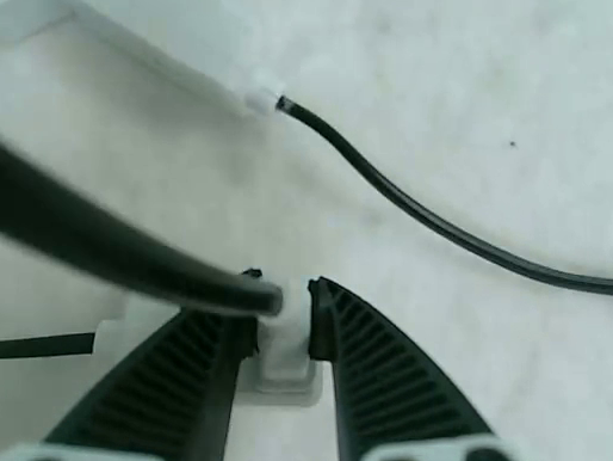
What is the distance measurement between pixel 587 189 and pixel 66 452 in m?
0.134

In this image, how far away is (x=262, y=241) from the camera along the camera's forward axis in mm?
147

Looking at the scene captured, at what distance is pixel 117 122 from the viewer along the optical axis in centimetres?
14.8

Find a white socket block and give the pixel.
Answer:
[146,0]

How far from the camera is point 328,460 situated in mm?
147

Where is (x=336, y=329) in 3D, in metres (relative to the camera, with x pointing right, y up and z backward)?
(0.006, -0.021, -0.113)

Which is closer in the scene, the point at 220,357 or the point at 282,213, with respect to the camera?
the point at 220,357

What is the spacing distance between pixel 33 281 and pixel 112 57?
0.065 meters

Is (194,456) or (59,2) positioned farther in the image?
(59,2)

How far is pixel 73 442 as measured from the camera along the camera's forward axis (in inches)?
3.24

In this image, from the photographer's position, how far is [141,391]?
0.306 ft

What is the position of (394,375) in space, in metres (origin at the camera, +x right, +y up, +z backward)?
(0.016, -0.027, -0.099)

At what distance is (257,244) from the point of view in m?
0.147

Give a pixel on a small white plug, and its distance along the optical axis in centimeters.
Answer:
(284,358), 12.5 centimeters

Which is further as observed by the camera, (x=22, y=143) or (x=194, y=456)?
(x=22, y=143)

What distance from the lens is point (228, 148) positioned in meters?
0.147

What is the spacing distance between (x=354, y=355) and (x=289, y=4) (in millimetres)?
96

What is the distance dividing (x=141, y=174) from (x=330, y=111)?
55 mm

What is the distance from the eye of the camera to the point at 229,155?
0.482 feet
